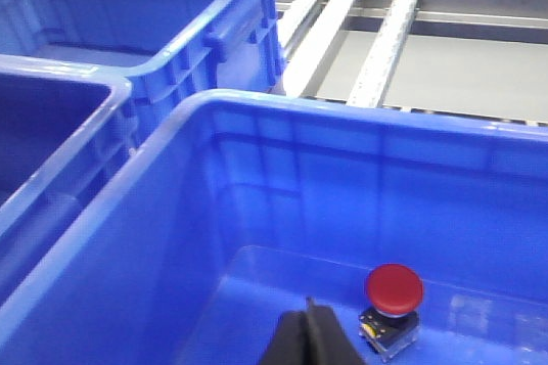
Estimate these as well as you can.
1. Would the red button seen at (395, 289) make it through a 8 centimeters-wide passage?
yes
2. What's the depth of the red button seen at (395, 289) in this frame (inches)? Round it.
around 12 inches
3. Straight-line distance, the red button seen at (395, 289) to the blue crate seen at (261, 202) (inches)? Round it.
around 5 inches
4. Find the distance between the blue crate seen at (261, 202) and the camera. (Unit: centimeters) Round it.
around 40 centimeters
